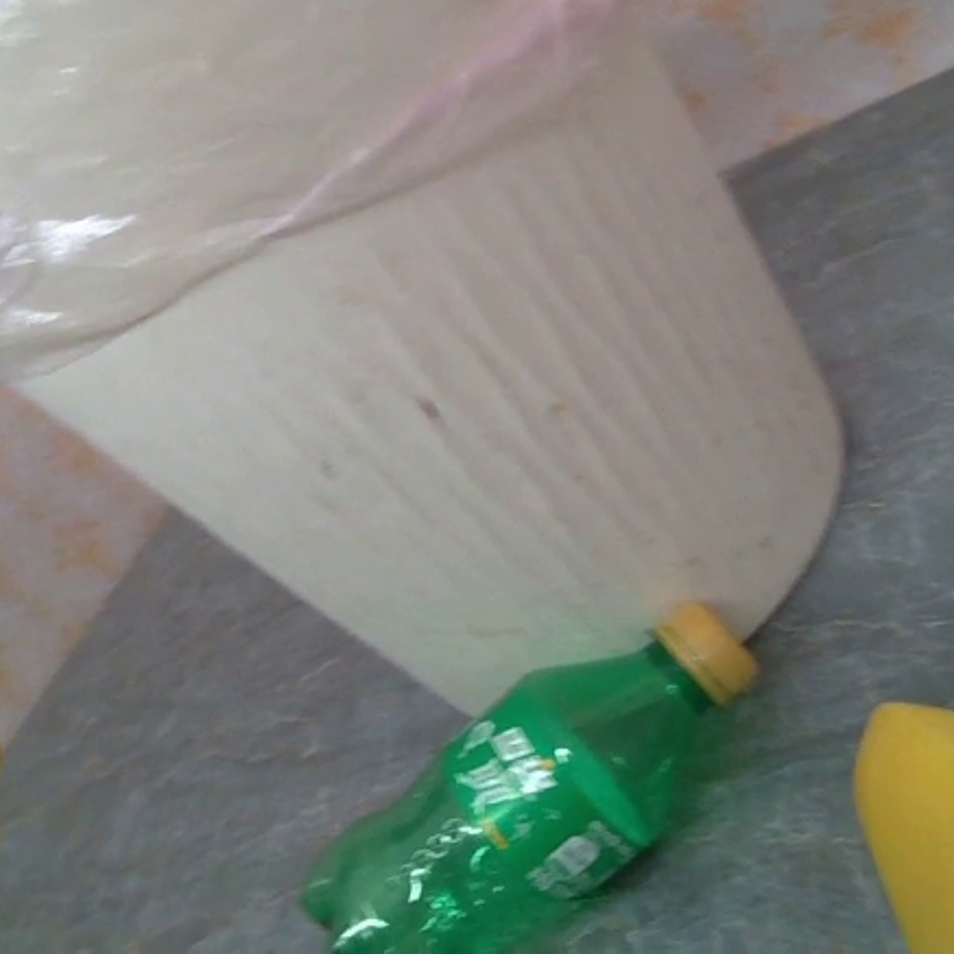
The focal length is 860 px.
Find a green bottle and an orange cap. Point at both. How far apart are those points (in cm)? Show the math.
Green bottle: at (557, 784), depth ≈ 24.2 cm
Orange cap: at (697, 638), depth ≈ 25.9 cm
Offset across the image ≈ 5.9 cm
Depth offset = 25.9 - 24.2 = 1.7 cm
Distance = √(offset across the image² + depth offset²) = √(5.9² + 1.7²) = 6.1 cm
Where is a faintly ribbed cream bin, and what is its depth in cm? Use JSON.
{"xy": [509, 409], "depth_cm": 23.0}
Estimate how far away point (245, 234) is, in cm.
19.2
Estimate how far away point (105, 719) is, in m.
0.596
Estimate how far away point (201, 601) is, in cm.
62.2
